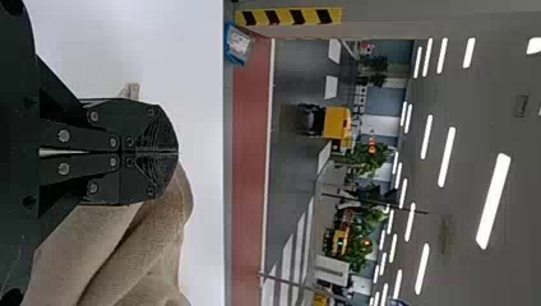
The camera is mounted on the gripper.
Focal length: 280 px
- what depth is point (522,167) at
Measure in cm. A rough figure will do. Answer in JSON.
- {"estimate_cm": 293}
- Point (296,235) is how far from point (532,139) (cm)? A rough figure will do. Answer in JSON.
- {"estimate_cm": 380}
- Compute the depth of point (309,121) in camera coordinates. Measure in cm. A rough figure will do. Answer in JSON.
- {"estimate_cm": 494}
